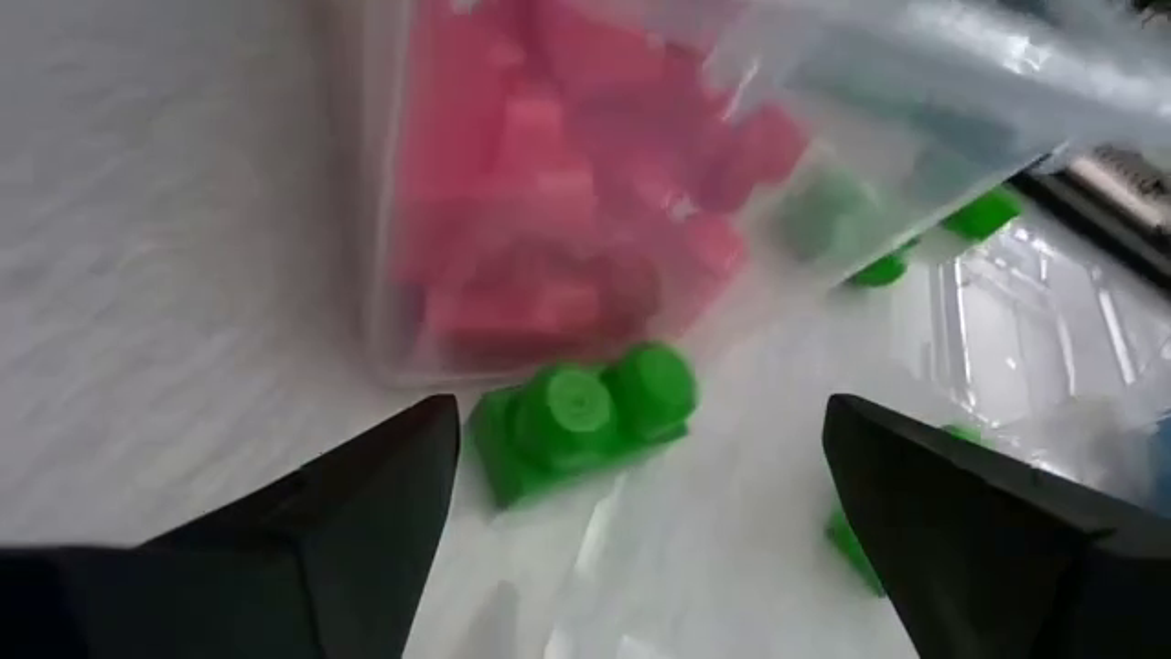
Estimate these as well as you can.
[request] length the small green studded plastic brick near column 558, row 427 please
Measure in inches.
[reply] Best guess, 2.6 in.
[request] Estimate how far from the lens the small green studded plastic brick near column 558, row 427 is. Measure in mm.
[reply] The small green studded plastic brick near column 558, row 427 sits about 154 mm away.
